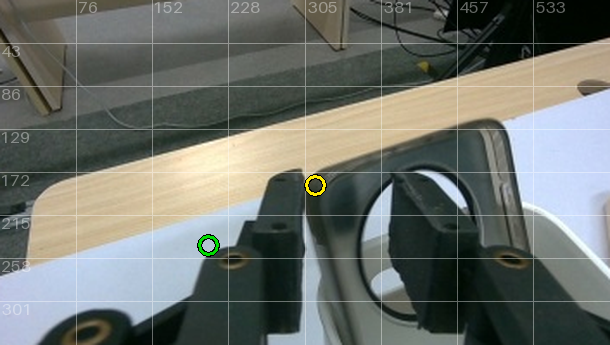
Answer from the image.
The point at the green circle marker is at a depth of 24.7 centimeters.
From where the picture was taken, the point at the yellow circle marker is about 11.8 centimeters away.
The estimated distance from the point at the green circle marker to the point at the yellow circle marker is 15.2 centimeters.
